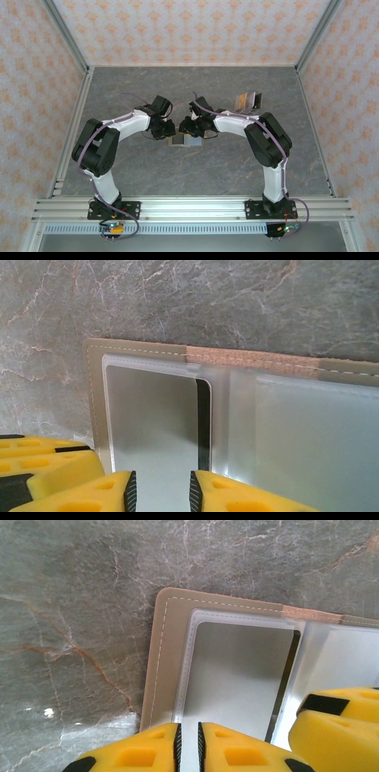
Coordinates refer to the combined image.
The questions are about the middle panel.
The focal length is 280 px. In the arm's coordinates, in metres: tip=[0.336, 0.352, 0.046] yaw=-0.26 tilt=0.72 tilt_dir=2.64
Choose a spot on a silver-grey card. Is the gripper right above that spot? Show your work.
Silver-grey card: at (152, 423)
Where the gripper would land: (203, 452)
Gap right in the image ≈ -0.027 m
Gap up in the image ≈ 0.004 m
Image right, in the arm's axes = (cos(yaw), sin(yaw)) = (cos(-0.26), sin(-0.26)) = (0.966, -0.257)
Image up, in the arm's axes = (-sin(yaw), cos(yaw)) = (0.257, 0.966)
Move = gap right × image right + gap up × image up = -0.027 × (0.966, -0.257) + 0.004 × (0.257, 0.966) = (-0.025, 0.011) m
Target = tip + move = (0.336, 0.352) + (-0.025, 0.011) = (0.311, 0.363) m
Length of the move = √((-0.025)² + 0.011²) = 0.027 m
Lined up (within 0.02 m)? 0.027 ≥ 0.02, so no
